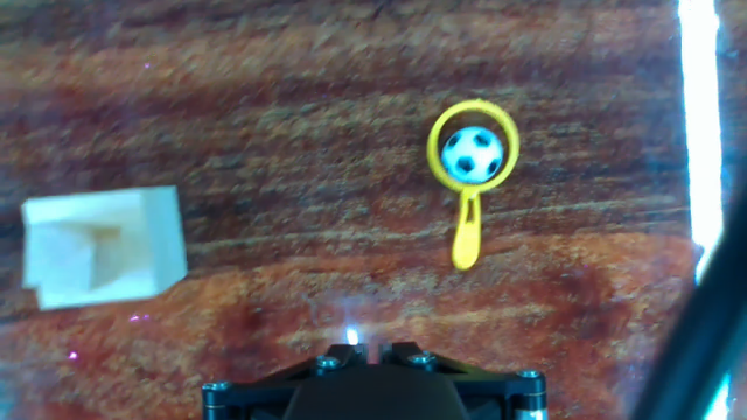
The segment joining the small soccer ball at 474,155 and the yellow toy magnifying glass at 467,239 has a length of six centimetres.
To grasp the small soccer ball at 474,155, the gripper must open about four centimetres.
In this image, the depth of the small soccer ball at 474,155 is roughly thirty-four centimetres.
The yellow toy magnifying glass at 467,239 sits thirty-five centimetres from the camera.
